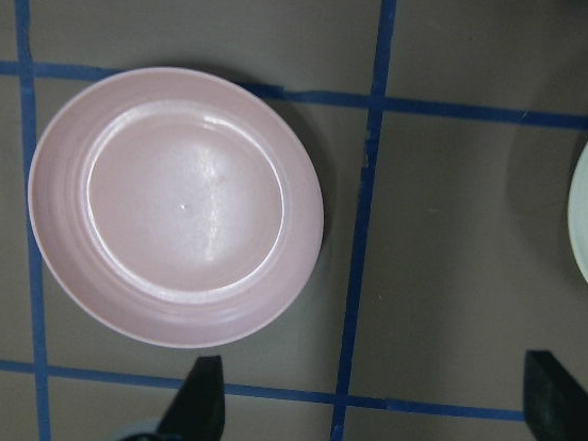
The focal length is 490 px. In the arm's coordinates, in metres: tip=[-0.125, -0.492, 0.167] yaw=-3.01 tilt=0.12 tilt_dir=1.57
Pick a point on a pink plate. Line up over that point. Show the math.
Pink plate: pixel (176, 200)
Spot straight below the gripper: (354, 202)
Error right in the picture ~ -0.130 m
Error up in the picture ~ 0.004 m
Picture right, in the arm's axes = (cos(yaw), sin(yaw)) = (cos(-3.01), sin(-3.01)) = (-0.991, -0.131)
Picture up, in the arm's axes = (-sin(yaw), cos(yaw)) = (0.131, -0.991)
Move = error right * picture right + error up * picture up = -0.130 * (-0.991, -0.131) + 0.004 * (0.131, -0.991) = (0.129, 0.013) m
Goal = tip + move = (-0.125, -0.492) + (0.129, 0.013) = (0.004, -0.479) m
Distance to move = sqrt(0.129**2 + 0.013**2) = 0.130 m
Lined up already (within 0.02 m)? 0.130 >= 0.02, so no
